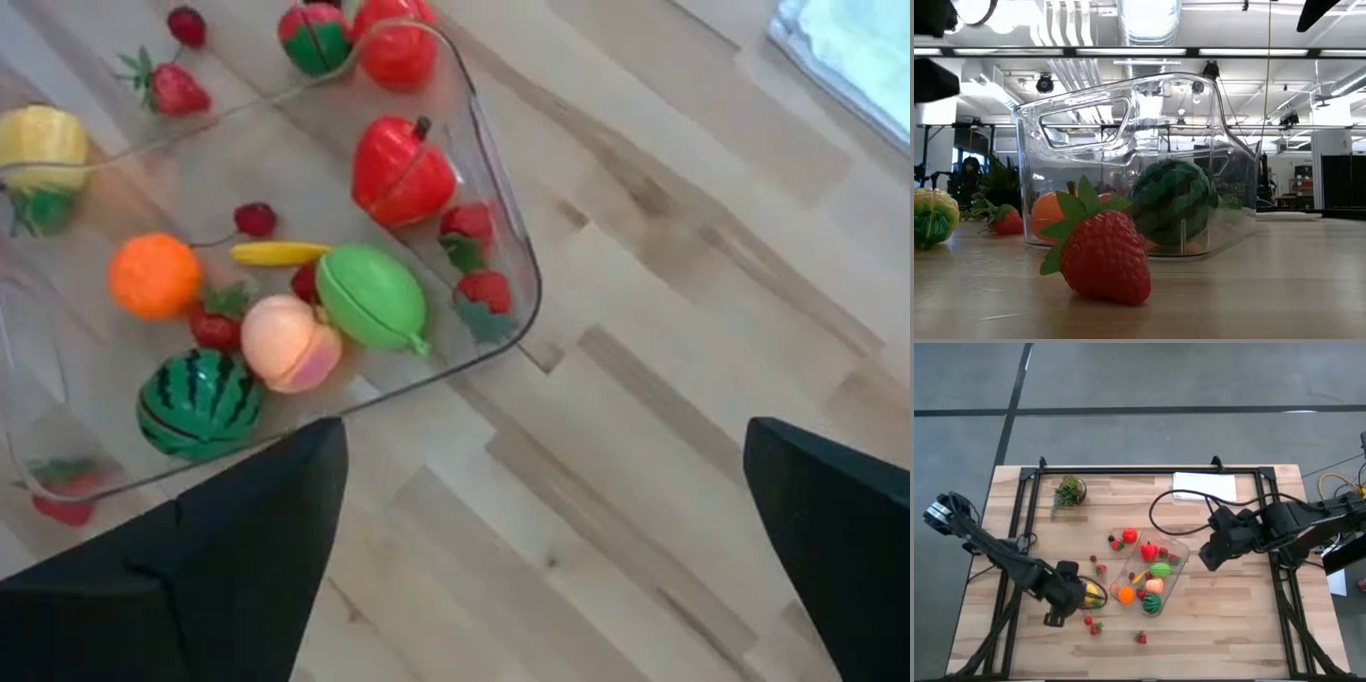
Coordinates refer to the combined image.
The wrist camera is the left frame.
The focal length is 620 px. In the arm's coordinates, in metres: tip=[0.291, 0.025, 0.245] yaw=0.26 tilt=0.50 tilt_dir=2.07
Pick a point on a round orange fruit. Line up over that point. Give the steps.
Round orange fruit: pixel (156, 275)
Where the gripper would land: (581, 426)
Error right in the picture ≈ -0.240 m
Error up in the picture ≈ 0.087 m
Picture right, in the arm's axes = (cos(yaw), sin(yaw)) = (cos(0.26), sin(0.26)) = (0.966, 0.257)
Picture up, in the arm's axes = (-sin(yaw), cos(yaw)) = (-0.257, 0.966)
Move = error right · picture right + error up · picture up = -0.240 · (0.966, 0.257) + 0.087 · (-0.257, 0.966) = (-0.254, 0.022) m
New position = tip + move = (0.291, 0.025) + (-0.254, 0.022) = (0.037, 0.047) m
Distance to move = √((-0.254)² + 0.022²) = 0.255 m
Lined up before moving (within 0.02 m)? 0.255 ≥ 0.02, so no
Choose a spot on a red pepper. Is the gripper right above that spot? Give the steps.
Red pepper: pixel (399, 175)
Where the gripper would land: (581, 426)
Error right in the picture ≈ -0.095 m
Error up in the picture ≈ 0.136 m
Picture right, in the arm's axes = (cos(yaw), sin(yaw)) = (cos(0.26), sin(0.26)) = (0.966, 0.257)
Picture up, in the arm's axes = (-sin(yaw), cos(yaw)) = (-0.257, 0.966)
Move = error right · picture right + error up · picture up = -0.095 · (0.966, 0.257) + 0.136 · (-0.257, 0.966) = (-0.127, 0.107) m
New position = tip + move = (0.291, 0.025) + (-0.127, 0.107) = (0.164, 0.132) m
Distance to move = √((-0.127)² + 0.107²) = 0.166 m
Lined up (within 0.02 m)? 0.166 ≥ 0.02, so no
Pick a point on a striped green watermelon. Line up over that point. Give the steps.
Striped green watermelon: pixel (197, 402)
Where the gripper would land: (581, 426)
Error right in the picture ≈ -0.198 m
Error up in the picture ≈ 0.013 m
Picture right, in the arm's axes = (cos(yaw), sin(yaw)) = (cos(0.26), sin(0.26)) = (0.966, 0.257)
Picture up, in the arm's axes = (-sin(yaw), cos(yaw)) = (-0.257, 0.966)
Move = error right · picture right + error up · picture up = -0.198 · (0.966, 0.257) + 0.013 · (-0.257, 0.966) = (-0.195, -0.038) m
New position = tip + move = (0.291, 0.025) + (-0.195, -0.038) = (0.096, -0.013) m
Distance to move = √((-0.195)² + (-0.038)²) = 0.199 m
Lined up before moving (within 0.02 m)? 0.199 ≥ 0.02, so no
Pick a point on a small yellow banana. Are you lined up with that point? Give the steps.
Small yellow banana: pixel (281, 254)
Where the gripper would land: (581, 426)
Error right in the picture ≈ -0.168 m
Error up in the picture ≈ 0.097 m
Picture right, in the arm's axes = (cos(yaw), sin(yaw)) = (cos(0.26), sin(0.26)) = (0.966, 0.257)
Picture up, in the arm's axes = (-sin(yaw), cos(yaw)) = (-0.257, 0.966)
Move = error right · picture right + error up · picture up = -0.168 · (0.966, 0.257) + 0.097 · (-0.257, 0.966) = (-0.187, 0.051) m
New position = tip + move = (0.291, 0.025) + (-0.187, 0.051) = (0.104, 0.076) m
Distance to move = √((-0.187)² + 0.051²) = 0.194 m
Lined up (within 0.02 m)? 0.194 ≥ 0.02, so no
